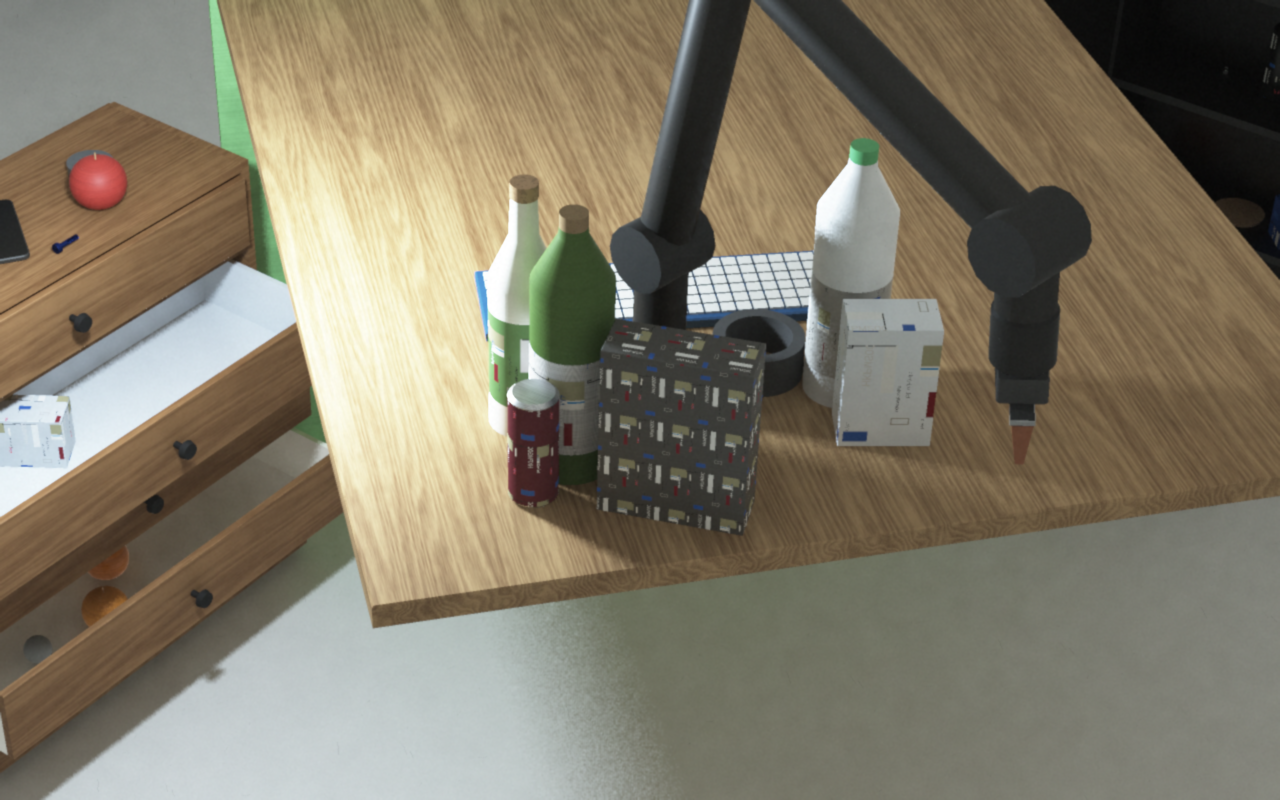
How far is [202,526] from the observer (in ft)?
11.95

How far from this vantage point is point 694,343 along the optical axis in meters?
2.40

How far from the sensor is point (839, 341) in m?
2.59

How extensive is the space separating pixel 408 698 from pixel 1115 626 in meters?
1.10

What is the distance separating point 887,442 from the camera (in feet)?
8.55

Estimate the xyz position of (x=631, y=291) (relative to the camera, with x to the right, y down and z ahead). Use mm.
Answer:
(-10, -127, 2810)

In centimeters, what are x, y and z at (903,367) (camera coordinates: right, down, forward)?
(27.9, -3.4, 254.9)

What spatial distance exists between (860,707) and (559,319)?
134.9 centimetres

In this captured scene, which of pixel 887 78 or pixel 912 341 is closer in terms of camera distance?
pixel 887 78

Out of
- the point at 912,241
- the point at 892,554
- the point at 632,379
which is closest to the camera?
the point at 632,379

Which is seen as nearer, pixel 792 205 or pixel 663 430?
pixel 663 430

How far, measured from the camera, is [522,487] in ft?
8.16

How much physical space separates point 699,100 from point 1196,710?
5.353 ft

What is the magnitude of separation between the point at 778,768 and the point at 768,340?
3.128 ft

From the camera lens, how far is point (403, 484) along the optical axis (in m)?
2.53

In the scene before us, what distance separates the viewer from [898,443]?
2.61 metres

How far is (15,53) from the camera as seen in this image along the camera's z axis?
5.13 meters
